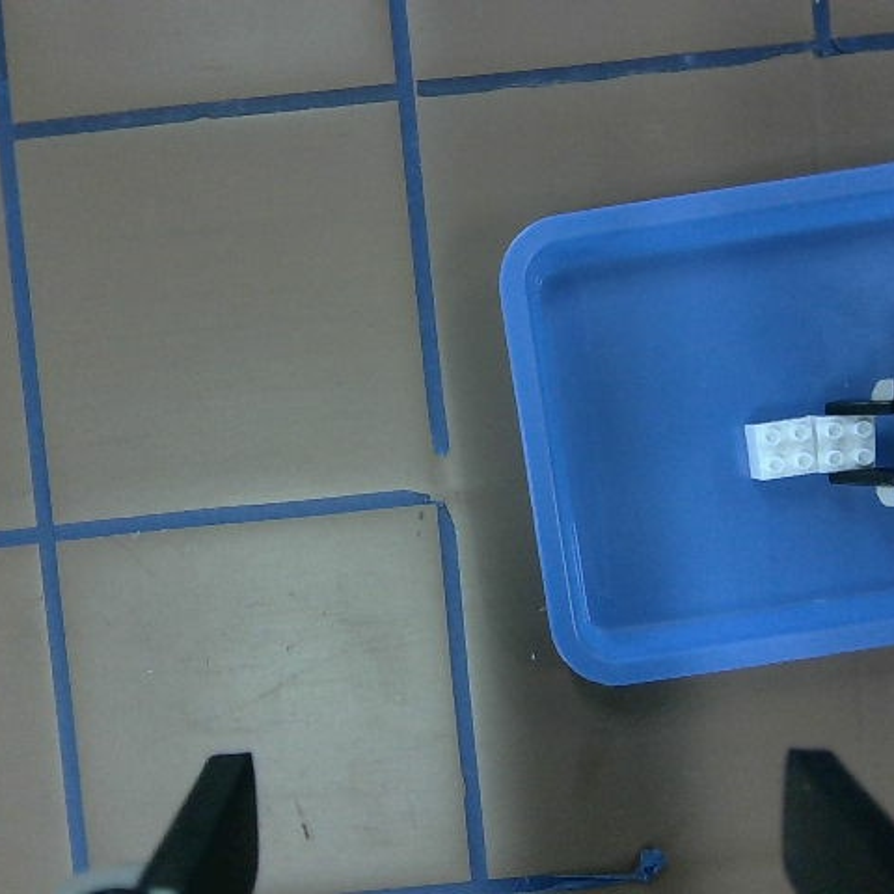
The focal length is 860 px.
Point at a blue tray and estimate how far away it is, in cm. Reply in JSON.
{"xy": [673, 321], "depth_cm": 51.0}
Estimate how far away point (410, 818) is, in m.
0.521
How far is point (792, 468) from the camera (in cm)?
49.1
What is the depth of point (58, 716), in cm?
52.2
